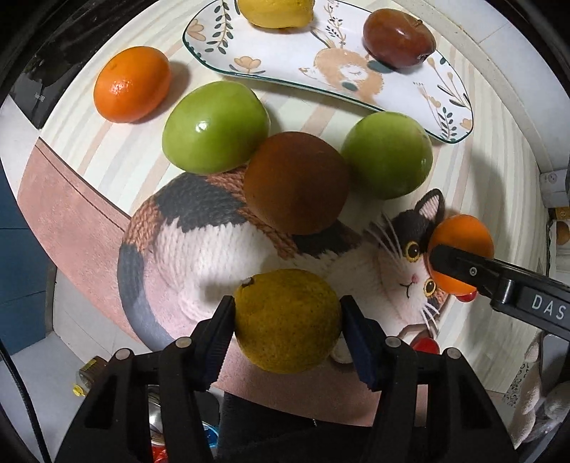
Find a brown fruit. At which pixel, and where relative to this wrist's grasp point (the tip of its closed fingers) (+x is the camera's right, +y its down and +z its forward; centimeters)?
[297,181], offset (0.5, -6.1, -3.8)

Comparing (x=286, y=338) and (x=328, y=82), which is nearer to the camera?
(x=286, y=338)

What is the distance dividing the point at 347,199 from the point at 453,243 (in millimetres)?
83

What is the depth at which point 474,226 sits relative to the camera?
11.1cm

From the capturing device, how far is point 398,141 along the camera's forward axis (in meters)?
0.091

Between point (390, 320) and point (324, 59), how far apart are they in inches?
8.76

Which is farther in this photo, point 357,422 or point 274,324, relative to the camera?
point 357,422

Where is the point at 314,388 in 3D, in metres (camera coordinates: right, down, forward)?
(0.023, 0.118, 0.147)

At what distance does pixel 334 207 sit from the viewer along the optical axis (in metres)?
0.103

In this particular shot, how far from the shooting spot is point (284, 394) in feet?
0.475

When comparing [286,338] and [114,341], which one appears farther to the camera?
[114,341]

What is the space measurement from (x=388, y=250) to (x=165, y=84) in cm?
20.6

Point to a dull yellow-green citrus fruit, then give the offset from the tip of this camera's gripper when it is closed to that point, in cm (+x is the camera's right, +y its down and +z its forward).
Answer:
(285,320), offset (0.0, -0.2, -4.2)

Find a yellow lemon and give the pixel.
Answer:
[276, 12]

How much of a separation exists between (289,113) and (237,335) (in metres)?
0.148

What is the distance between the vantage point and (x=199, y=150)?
94 millimetres

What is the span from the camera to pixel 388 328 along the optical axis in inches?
6.03

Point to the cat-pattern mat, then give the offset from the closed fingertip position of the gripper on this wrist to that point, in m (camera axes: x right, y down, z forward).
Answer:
(200, 245), offset (-0.056, -0.033, 0.004)

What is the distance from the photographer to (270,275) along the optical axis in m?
0.106

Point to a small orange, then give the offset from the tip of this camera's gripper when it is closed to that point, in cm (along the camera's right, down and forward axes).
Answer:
(131, 89), offset (-9.9, -13.3, -4.4)

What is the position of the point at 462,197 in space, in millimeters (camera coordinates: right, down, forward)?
(174, -44, 162)

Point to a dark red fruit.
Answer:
[398,37]

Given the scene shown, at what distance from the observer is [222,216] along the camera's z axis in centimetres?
13.6
